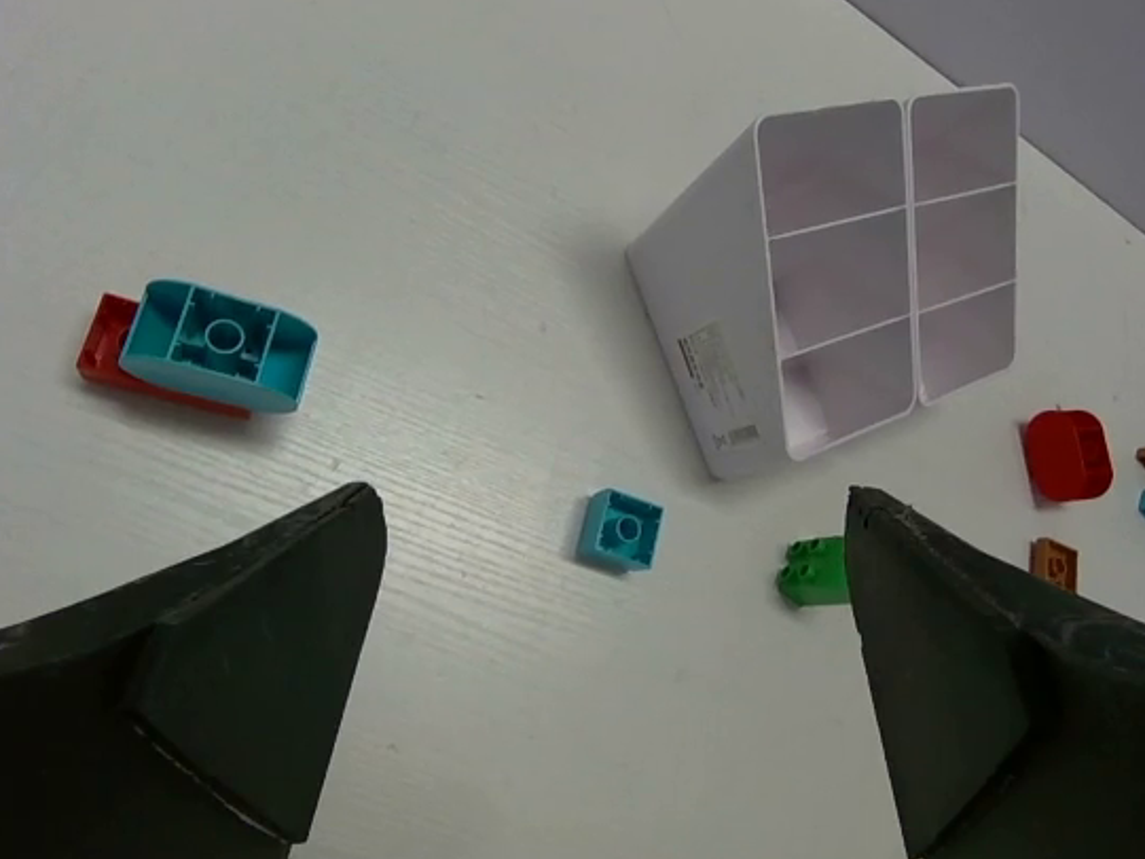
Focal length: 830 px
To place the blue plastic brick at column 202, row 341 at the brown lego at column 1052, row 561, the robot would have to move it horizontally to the right in the image.
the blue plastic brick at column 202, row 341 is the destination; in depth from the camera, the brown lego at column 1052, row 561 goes closer
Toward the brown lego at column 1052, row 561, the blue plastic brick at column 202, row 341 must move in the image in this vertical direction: down.
